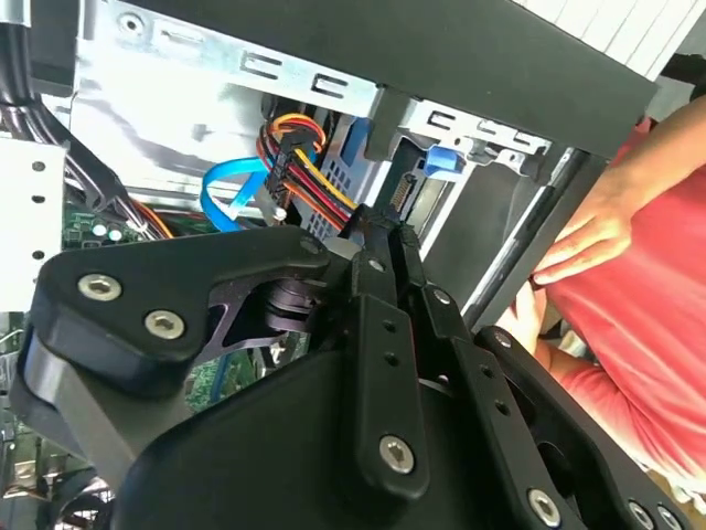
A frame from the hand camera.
From the lens, the black power connector at <296, 145> is about 0.167 meters away.
From the lens, the point at <256, 443> is about 0.063 meters away.
From the lens, the point at <584, 123> is about 0.184 meters away.
From the lens, the point at <31, 139> is about 0.140 meters away.
From the lens, the point at <209, 445> is about 0.059 meters away.
From the lens, the point at <319, 83> is about 0.132 meters away.
The point at <584, 123> and the black power connector at <296, 145> sit about 0.122 meters from each other.
Depth-wise, of the point at <309, 176> and the point at <606, 402>, the nearer is the point at <309, 176>.
